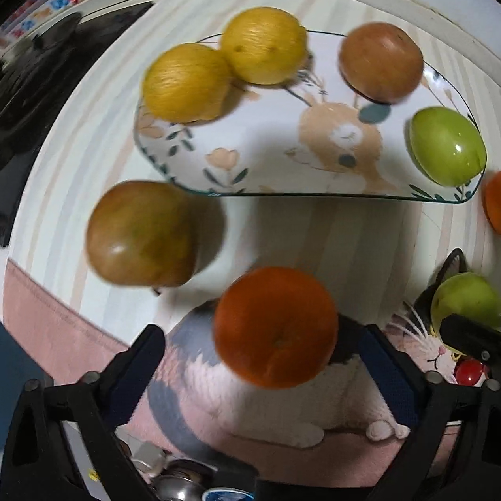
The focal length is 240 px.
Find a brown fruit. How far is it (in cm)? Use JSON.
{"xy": [141, 236], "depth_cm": 9.8}
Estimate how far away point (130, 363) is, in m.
0.075
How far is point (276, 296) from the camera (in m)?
0.106
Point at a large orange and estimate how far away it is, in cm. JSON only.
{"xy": [275, 325], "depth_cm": 10.1}
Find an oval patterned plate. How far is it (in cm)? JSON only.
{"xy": [303, 136], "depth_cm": 15.0}
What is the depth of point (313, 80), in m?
0.154
